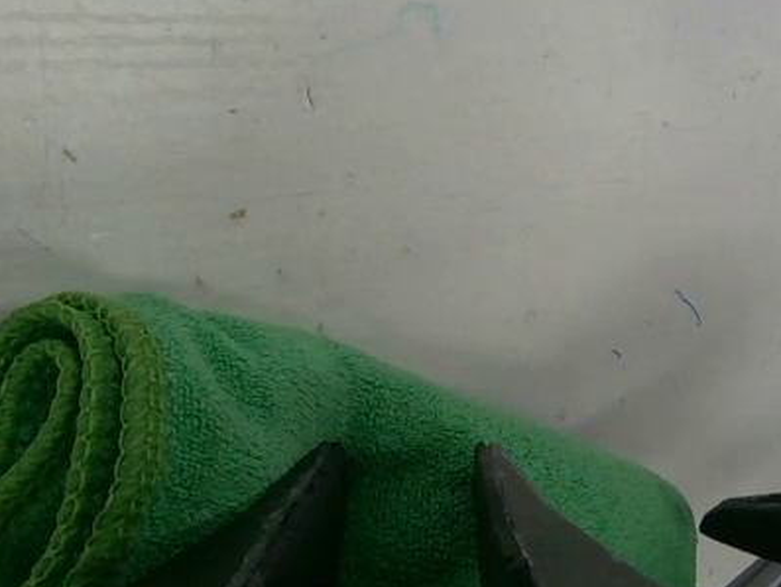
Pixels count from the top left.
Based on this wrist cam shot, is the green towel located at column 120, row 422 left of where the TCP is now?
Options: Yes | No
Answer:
Yes
